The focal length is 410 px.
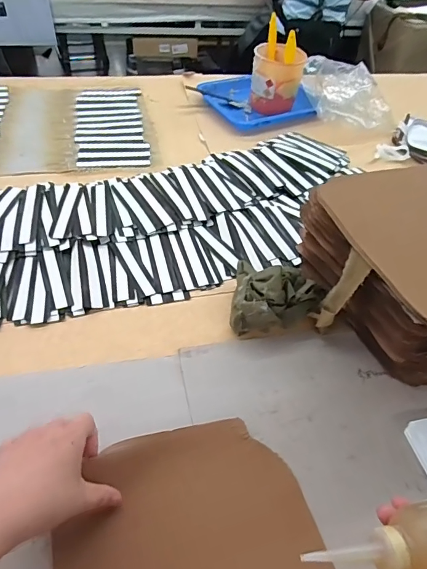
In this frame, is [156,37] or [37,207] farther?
[156,37]

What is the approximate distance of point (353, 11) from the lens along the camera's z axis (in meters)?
2.008

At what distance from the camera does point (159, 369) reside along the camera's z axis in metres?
0.496

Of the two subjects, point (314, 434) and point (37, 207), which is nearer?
point (314, 434)

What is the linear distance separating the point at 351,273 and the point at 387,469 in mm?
216

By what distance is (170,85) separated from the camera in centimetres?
104.7

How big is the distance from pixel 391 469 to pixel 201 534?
0.698 feet

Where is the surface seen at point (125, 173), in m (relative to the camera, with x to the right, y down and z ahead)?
(-0.169, -0.214, 0.788)

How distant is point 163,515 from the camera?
0.399 m

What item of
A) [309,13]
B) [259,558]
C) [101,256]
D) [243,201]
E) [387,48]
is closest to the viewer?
[259,558]

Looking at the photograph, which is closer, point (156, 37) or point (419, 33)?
point (419, 33)

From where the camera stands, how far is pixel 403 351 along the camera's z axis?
0.463 m

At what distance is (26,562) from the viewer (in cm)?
35.2

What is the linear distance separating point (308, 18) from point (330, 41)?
0.136 metres

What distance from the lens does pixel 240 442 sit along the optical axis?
1.454 ft

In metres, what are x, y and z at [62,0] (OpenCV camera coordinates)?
(-0.669, -1.257, 1.810)

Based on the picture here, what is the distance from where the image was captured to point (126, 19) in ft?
6.487

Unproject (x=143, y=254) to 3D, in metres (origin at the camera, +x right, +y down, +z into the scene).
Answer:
(-0.109, -0.048, 0.640)

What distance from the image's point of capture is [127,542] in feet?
1.238

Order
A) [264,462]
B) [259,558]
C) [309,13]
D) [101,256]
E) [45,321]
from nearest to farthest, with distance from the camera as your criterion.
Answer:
[259,558]
[264,462]
[45,321]
[101,256]
[309,13]

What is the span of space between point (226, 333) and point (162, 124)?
0.585 metres

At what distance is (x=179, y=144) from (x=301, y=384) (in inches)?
23.30

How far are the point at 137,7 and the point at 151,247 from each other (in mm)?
1766
